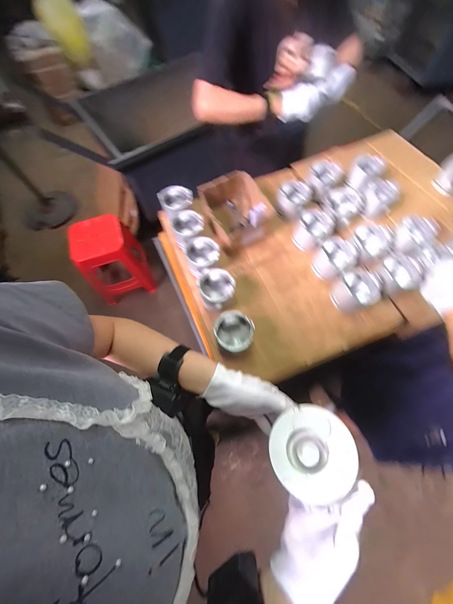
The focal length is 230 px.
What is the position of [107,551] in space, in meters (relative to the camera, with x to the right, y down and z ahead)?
(-0.092, 0.192, 0.179)

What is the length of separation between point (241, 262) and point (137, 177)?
1.01 metres

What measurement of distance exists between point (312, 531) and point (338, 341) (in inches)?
16.03

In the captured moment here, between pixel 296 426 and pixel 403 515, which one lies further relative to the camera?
pixel 403 515

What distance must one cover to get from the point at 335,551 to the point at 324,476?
90 millimetres

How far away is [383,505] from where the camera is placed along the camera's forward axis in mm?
1186

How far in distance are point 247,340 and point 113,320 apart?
0.28m

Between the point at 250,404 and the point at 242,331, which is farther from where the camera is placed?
the point at 242,331

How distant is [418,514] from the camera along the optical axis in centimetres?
113.8

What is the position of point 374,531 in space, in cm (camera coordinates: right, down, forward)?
(73.2, 113.6, 115.3)

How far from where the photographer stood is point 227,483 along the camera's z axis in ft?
3.90

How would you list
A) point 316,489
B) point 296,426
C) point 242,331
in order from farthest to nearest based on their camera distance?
point 242,331 → point 296,426 → point 316,489

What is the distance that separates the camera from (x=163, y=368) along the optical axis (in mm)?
364

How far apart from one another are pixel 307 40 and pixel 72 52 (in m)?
2.22

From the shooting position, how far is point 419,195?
83.7cm

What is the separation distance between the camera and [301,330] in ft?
2.02

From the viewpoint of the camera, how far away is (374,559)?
1.10m

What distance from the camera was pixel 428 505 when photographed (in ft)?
3.72

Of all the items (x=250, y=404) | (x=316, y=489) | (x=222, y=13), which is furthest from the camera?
(x=222, y=13)

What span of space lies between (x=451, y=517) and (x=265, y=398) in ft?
5.05

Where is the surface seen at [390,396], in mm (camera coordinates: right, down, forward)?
(487, 281, 690)

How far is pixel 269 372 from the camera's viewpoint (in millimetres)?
593

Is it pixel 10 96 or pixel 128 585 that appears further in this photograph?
pixel 10 96
